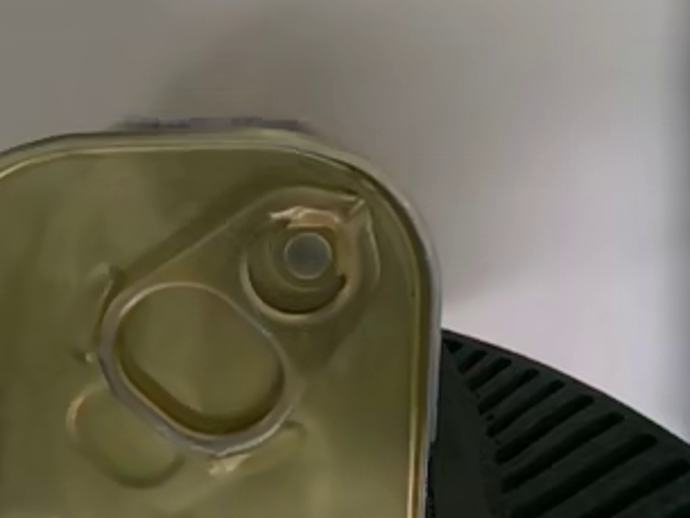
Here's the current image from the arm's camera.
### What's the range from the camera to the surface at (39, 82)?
That's 14.8 cm.

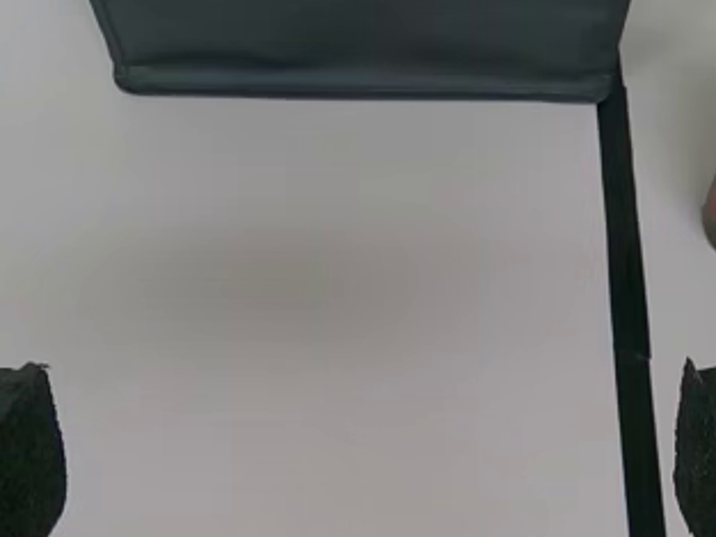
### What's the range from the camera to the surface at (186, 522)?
That's 43.7 cm.

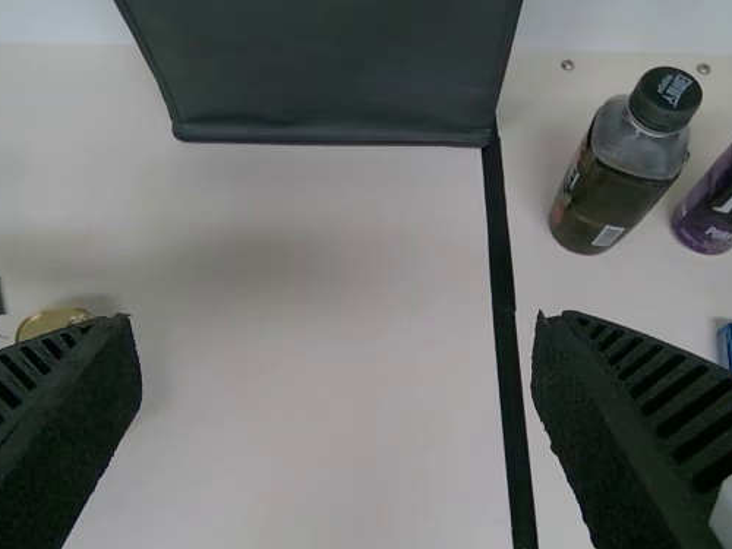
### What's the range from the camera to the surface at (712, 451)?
That's 7.2 cm.

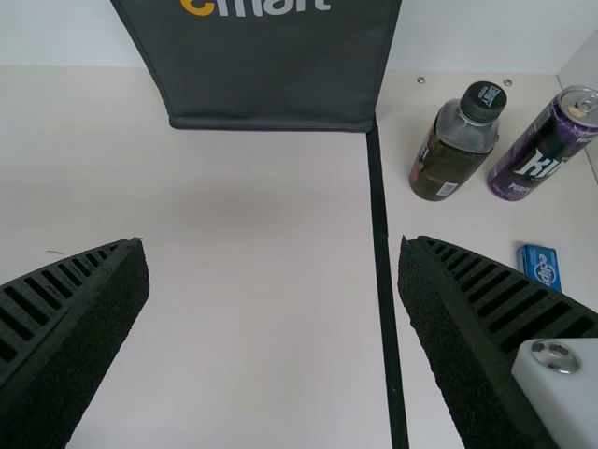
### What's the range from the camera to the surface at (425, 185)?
That's 46.5 cm.

